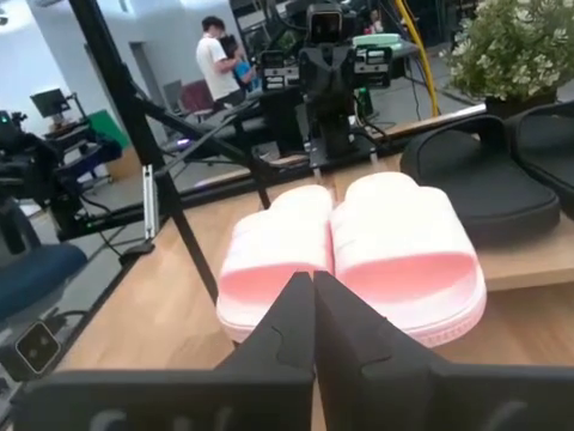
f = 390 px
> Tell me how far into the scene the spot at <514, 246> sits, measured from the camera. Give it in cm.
30.4
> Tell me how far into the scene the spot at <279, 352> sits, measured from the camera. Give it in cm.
6.2
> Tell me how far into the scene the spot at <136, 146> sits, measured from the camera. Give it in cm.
74.6
